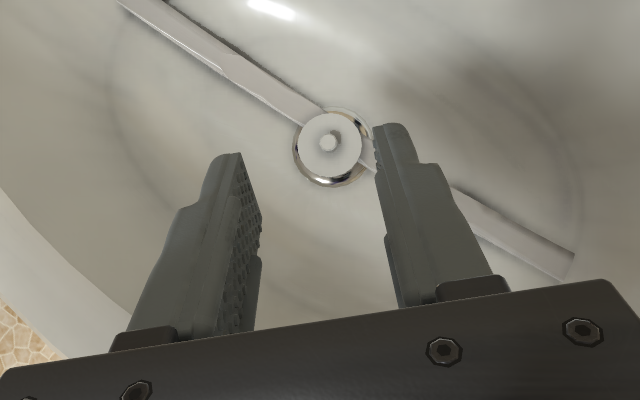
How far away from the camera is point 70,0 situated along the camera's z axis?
0.899 ft

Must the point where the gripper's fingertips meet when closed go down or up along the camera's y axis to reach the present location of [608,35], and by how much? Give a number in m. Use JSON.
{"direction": "up", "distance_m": 0.070}

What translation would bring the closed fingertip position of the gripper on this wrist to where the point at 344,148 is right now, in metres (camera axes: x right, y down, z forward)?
(0.019, -0.026, 0.151)

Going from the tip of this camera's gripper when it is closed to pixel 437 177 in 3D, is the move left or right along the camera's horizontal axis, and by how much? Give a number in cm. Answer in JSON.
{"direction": "right", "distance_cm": 3.1}

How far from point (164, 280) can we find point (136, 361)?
1.23 inches

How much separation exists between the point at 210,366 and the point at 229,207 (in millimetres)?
60

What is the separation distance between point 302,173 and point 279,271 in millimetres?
71

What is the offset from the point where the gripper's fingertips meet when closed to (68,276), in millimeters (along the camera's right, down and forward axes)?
(-111, 43, 48)

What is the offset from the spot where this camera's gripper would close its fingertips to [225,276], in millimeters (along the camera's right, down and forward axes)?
(-19, 26, -51)

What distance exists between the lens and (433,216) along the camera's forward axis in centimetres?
9.8

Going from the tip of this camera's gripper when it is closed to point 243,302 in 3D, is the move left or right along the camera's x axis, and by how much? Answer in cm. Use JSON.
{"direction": "left", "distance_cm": 1.9}

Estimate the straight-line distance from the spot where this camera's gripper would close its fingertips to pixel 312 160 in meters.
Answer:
0.15

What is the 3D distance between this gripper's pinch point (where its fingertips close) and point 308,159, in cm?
15.5

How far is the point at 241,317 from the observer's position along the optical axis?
116mm

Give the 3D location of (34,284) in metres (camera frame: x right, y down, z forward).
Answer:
(-0.127, 0.038, 0.200)

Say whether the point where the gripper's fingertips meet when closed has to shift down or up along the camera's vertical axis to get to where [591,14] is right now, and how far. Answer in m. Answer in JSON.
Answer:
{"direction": "up", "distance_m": 0.080}

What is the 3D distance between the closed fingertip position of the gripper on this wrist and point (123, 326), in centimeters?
11.4

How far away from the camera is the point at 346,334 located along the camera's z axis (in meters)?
0.07

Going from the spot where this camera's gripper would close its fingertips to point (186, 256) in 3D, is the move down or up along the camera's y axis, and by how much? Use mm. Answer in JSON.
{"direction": "down", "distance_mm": 22}

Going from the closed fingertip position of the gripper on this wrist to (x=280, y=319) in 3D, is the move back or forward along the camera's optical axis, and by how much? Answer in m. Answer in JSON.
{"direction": "forward", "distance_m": 0.098}
